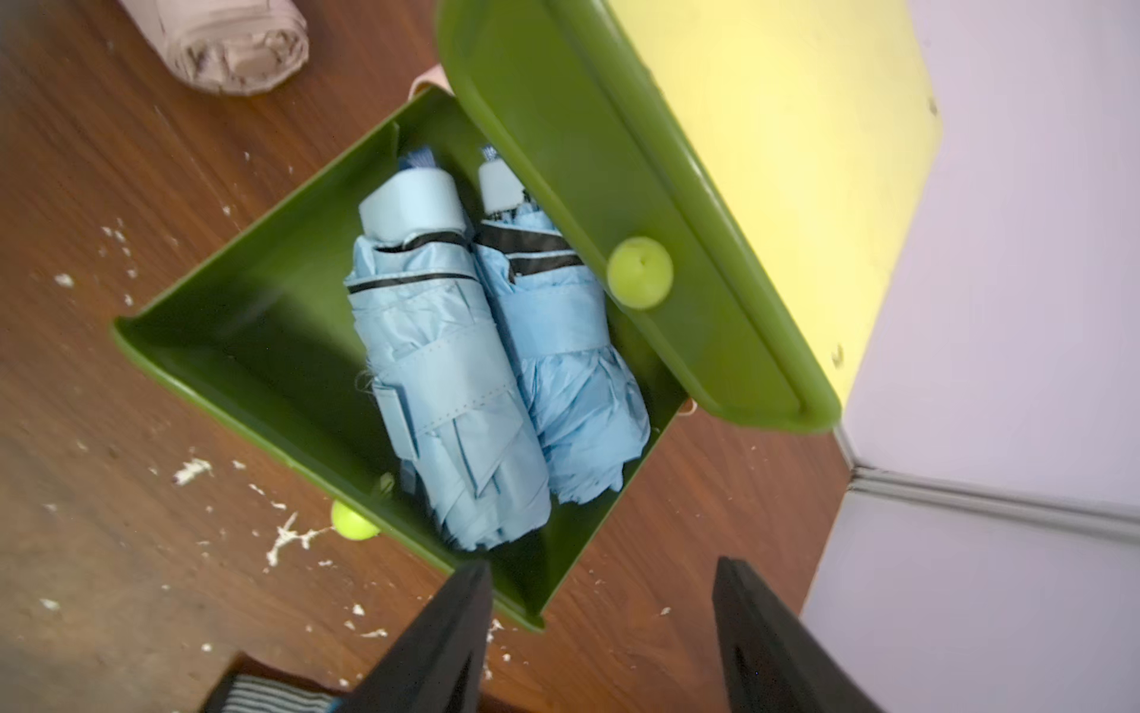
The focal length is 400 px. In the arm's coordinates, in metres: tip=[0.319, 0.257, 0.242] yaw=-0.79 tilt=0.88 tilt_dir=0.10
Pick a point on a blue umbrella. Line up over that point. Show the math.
Blue umbrella: at (445, 387)
Where the gripper would land: (445, 513)
Gap right in the picture ≈ -0.007 m
Gap up in the picture ≈ 0.050 m
Picture right, in the arm's axes = (cos(yaw), sin(yaw)) = (cos(-0.79), sin(-0.79)) = (0.704, -0.710)
Picture up, in the arm's axes = (-sin(yaw), cos(yaw)) = (0.710, 0.704)
Move = gap right * picture right + gap up * picture up = -0.007 * (0.704, -0.710) + 0.050 * (0.710, 0.704) = (0.031, 0.040) m
New position = tip + move = (0.319, 0.257) + (0.031, 0.040) = (0.350, 0.297) m
Distance to move = sqrt(0.031^2 + 0.040^2) = 0.051 m
Already lined up (within 0.02 m)? 0.051 >= 0.02, so no
